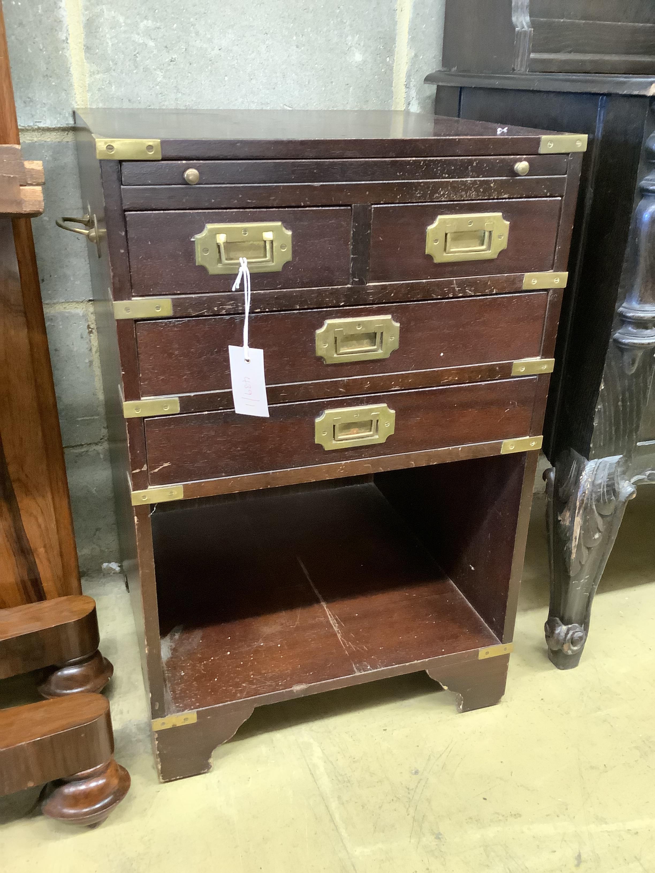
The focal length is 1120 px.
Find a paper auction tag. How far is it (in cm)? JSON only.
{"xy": [248, 382], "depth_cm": 103.3}
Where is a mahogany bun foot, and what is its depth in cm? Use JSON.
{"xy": [87, 794], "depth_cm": 111.3}
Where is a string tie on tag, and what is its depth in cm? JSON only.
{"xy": [246, 299], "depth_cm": 100.2}
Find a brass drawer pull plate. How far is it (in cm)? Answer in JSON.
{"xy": [243, 245], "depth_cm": 99.1}
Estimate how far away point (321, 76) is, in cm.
134.9
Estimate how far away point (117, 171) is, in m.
0.936
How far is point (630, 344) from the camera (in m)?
1.132
